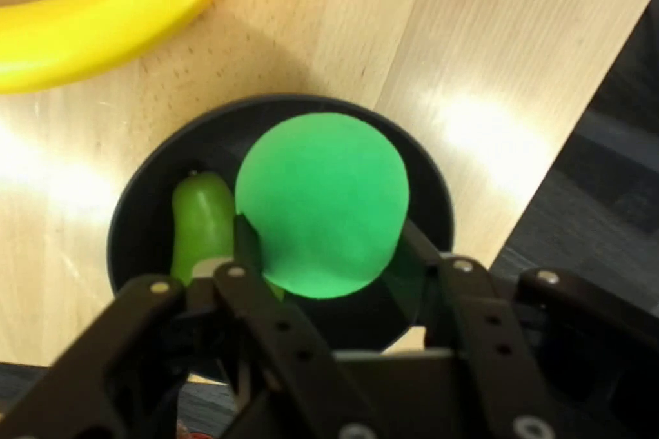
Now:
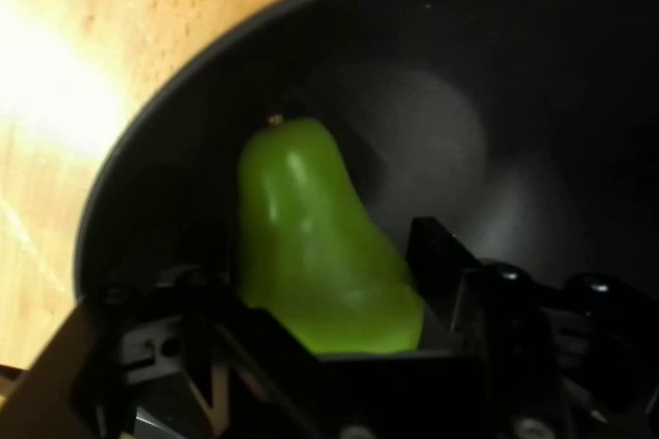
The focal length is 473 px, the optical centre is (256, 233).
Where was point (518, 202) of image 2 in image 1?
hidden
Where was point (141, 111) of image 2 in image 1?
[127, 188]
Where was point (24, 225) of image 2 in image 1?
[75, 266]
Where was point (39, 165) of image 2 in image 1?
[80, 228]
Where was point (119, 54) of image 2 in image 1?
[116, 159]
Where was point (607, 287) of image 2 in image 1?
on the gripper
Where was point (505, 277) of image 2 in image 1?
on the gripper
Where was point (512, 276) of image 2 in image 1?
on the gripper
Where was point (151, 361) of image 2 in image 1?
on the gripper
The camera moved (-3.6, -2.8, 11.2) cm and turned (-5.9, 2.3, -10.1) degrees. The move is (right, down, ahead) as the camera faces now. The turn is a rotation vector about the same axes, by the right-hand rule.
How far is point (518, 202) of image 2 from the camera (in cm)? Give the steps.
In image 1: hidden, so can't triangulate
Depth: about 16.9 cm
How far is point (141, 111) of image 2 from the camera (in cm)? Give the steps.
In image 1: (127, 188)
Lens distortion: small
Without the rotation = (127, 188) rotated by (5.9, -2.3, 10.1) degrees = (119, 113)
Shift in x = 119 - 141 = -22 px
Pixels from centre = 119 - 256 = -137 px
Depth = (focal length * move right - pixels from centre * move ahead) / shift = (473 * (-3.6) - (-137) * 11.2) / (-22) = (-1702.8 - (-1534.4)) / (-22) = -168.4 / (-22) = 7.7 cm
